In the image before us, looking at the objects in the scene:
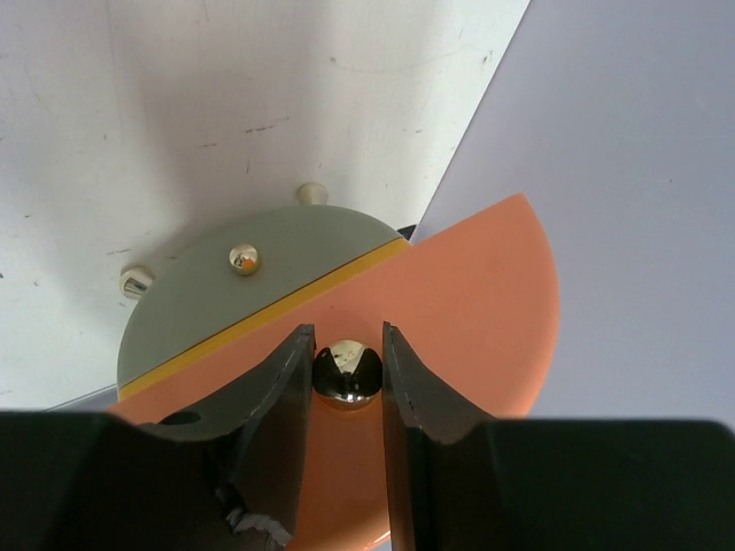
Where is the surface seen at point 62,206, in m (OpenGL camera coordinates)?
(-0.187, 0.047, -0.273)

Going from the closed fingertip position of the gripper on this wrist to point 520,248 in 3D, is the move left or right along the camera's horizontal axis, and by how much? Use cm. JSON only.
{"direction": "right", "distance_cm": 6.4}

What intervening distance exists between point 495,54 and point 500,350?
329mm

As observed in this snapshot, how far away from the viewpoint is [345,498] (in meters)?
0.13

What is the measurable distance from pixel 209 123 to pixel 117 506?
290mm

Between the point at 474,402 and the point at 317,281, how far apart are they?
188mm

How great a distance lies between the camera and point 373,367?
13.9cm

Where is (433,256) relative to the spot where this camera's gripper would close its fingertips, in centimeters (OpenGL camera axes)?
(3.1, 2.6, -2.0)

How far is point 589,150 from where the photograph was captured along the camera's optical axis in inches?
14.19

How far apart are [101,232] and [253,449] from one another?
0.974 feet

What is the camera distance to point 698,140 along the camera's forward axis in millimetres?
299

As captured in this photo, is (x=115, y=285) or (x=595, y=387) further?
(x=595, y=387)

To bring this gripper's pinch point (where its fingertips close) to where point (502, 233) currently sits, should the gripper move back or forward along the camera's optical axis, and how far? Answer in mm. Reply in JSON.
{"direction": "forward", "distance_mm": 24}

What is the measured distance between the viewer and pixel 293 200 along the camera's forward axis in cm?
38.9

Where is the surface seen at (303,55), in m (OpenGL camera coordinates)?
(-0.041, 0.146, -0.288)

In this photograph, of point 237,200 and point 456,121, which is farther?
point 456,121

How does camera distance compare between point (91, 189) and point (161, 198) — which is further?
point (161, 198)

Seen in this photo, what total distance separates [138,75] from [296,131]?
11.7 cm

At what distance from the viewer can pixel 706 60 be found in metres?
0.28

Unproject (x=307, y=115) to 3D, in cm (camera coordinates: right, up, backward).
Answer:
(-4.4, 12.1, -32.6)

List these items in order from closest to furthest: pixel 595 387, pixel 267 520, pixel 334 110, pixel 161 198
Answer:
pixel 267 520 → pixel 161 198 → pixel 334 110 → pixel 595 387

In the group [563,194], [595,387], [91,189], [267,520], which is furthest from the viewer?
[595,387]

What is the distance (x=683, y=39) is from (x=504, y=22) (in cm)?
13.2

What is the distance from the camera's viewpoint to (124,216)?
0.30 metres

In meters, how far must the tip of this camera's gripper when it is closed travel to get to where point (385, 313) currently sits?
0.02

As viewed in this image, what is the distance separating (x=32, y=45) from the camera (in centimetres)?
20.6

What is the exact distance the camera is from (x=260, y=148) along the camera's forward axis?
32.6cm
